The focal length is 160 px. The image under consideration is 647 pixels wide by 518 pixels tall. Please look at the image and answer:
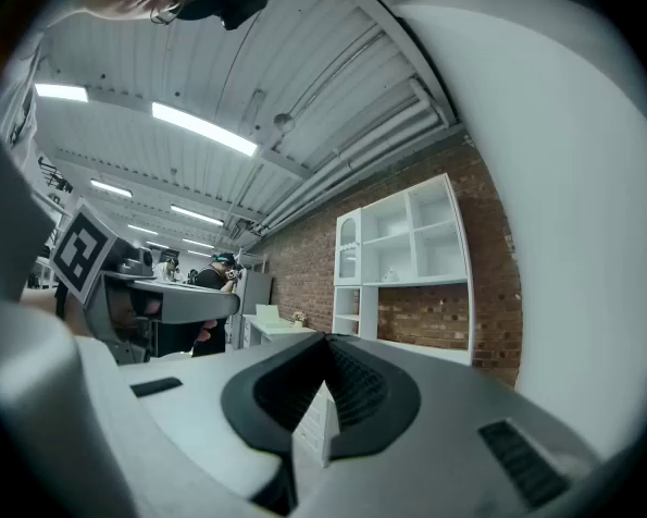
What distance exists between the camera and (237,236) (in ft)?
14.39

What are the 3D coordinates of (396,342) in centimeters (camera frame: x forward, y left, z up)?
(115.2, -56.7, -65.6)

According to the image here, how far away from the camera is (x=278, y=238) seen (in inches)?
135.10

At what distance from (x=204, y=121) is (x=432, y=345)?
260.2 cm

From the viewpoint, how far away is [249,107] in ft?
4.09

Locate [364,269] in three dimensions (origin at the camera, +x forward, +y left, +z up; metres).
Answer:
(1.211, -0.310, -0.079)

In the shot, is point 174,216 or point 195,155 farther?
point 174,216

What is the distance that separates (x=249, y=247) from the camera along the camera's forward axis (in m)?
5.15

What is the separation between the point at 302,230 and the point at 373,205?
1.65 metres

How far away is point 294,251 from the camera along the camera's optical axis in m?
2.77

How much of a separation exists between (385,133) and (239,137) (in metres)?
1.35

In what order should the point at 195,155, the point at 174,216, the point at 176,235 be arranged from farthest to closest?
the point at 176,235, the point at 174,216, the point at 195,155

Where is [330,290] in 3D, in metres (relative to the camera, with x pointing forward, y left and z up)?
(1.880, -0.075, -0.360)

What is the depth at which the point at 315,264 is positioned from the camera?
86.30 inches

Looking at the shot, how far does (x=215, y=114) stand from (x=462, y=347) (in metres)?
3.07

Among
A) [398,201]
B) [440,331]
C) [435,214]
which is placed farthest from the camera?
[398,201]

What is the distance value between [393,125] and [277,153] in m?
1.47

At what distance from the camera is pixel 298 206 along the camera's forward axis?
2.47m

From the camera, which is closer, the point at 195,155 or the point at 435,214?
the point at 435,214

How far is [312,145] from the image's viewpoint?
1745mm

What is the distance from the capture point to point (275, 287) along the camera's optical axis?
3.07 metres

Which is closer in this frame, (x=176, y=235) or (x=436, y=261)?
(x=436, y=261)

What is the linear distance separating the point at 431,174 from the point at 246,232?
4214 mm
